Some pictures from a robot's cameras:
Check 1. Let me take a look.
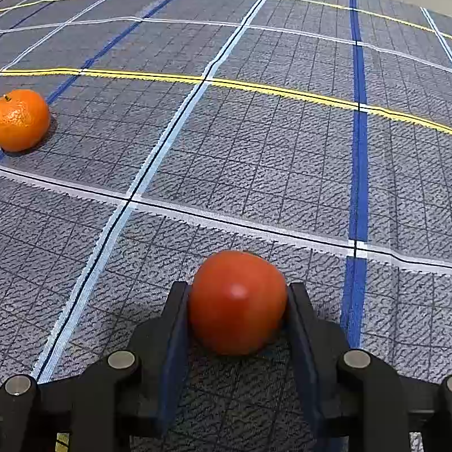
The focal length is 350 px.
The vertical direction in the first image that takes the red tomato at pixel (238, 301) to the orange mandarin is up.
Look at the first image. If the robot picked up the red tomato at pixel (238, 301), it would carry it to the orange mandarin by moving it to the left in the frame.
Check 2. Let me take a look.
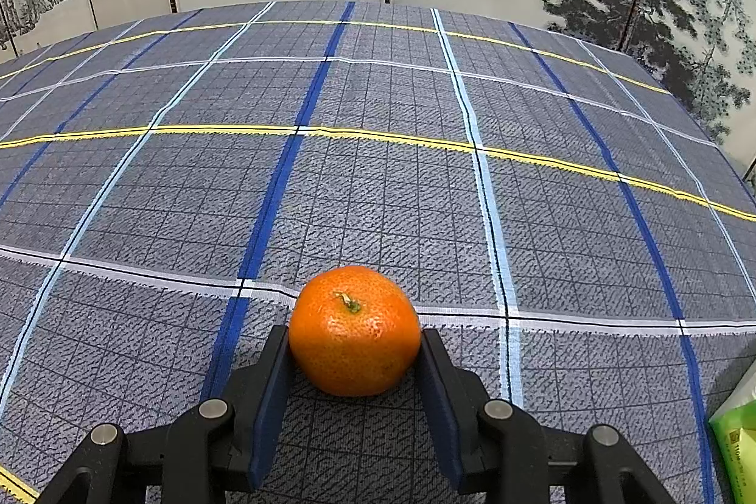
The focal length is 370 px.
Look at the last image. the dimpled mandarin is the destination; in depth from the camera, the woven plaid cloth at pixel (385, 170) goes closer
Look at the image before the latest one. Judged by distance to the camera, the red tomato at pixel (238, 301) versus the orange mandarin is closer.
